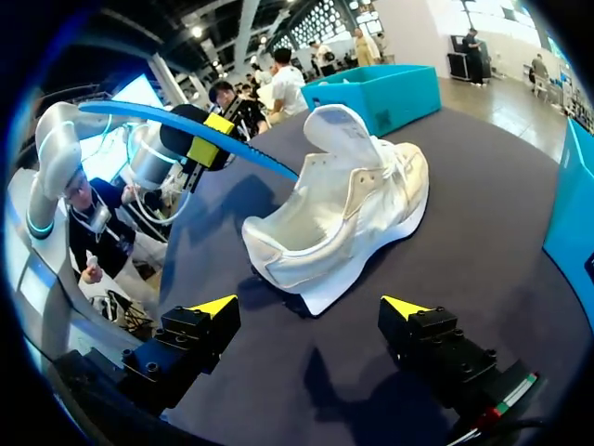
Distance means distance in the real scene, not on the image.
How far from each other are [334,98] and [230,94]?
1.122 metres

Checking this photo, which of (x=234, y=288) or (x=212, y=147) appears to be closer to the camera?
(x=212, y=147)

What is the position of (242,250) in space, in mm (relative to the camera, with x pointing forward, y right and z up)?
(333, -120, -39)

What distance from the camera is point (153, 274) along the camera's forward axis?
1.982 meters

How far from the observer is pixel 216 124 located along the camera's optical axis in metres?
0.147

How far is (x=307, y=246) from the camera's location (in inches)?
8.10

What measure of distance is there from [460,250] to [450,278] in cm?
4.1

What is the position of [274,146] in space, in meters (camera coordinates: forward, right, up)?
(0.617, -0.122, 0.279)

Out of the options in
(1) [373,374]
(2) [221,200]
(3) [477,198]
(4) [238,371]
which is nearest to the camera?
(1) [373,374]

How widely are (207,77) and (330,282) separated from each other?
757.6 cm

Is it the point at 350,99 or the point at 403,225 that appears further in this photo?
the point at 350,99

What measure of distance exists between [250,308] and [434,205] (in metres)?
0.301

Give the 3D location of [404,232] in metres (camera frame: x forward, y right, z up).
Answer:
(0.223, 0.117, -0.005)

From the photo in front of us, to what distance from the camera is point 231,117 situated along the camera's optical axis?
7.82 inches

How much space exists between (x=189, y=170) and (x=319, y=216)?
0.574ft

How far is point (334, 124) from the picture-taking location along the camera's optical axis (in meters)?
0.164

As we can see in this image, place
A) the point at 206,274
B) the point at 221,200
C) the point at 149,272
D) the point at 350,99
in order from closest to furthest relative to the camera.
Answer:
the point at 206,274
the point at 350,99
the point at 221,200
the point at 149,272

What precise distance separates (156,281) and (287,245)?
102.03 inches

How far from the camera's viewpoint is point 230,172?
24.56 inches

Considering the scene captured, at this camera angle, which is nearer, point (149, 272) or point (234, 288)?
point (234, 288)

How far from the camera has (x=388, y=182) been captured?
189mm

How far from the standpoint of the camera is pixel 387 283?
0.665ft

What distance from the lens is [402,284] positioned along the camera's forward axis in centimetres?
19.5
